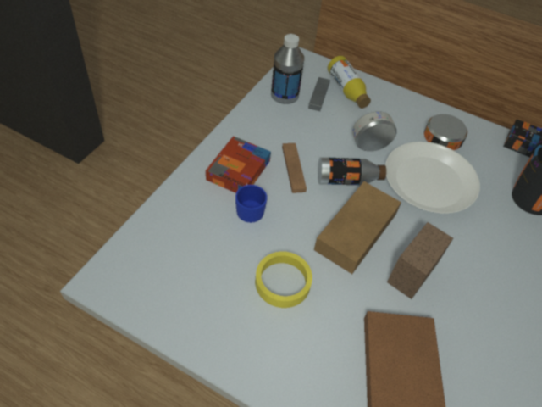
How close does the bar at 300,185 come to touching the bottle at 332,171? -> 27 millimetres
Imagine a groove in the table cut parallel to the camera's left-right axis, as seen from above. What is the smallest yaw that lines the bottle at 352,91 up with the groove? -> 69°
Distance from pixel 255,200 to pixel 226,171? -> 77 millimetres
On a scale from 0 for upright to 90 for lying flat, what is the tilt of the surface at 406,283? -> 0°
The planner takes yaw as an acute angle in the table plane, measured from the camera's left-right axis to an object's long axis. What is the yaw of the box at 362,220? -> 54°
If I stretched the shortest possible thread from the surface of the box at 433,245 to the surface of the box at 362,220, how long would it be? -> 54 millimetres
